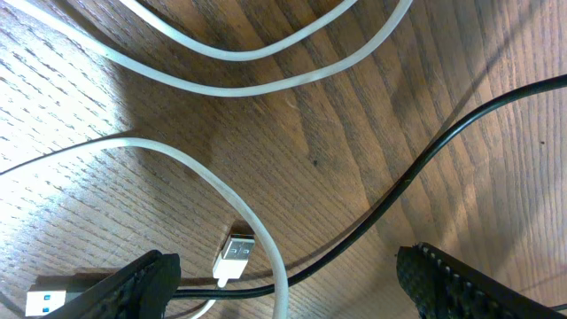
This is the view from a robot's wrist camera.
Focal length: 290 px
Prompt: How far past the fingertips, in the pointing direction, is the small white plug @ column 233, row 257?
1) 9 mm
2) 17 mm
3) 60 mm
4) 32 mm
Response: 4

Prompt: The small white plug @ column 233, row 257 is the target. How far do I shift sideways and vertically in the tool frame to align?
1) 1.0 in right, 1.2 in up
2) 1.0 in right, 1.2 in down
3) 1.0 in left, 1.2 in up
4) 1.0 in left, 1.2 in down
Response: 4

